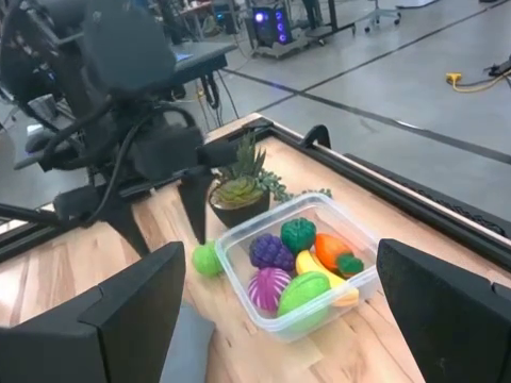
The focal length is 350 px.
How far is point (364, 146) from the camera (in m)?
2.313
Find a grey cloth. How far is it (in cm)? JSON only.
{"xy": [185, 366], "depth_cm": 36.1}
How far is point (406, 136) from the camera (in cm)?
227.1
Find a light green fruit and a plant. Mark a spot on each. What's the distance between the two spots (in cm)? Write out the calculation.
Light green fruit: pixel (203, 256), depth ≈ 49.0 cm
Plant: pixel (240, 192), depth ≈ 53.0 cm
Difference across the image ≈ 10.5 cm
Depth difference = 53.0 − 49.0 = 4.0 cm
Total distance = √(difference across the image² + depth difference²) = √(10.5² + 4.0²) = 11.2 cm
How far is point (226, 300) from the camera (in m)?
0.460
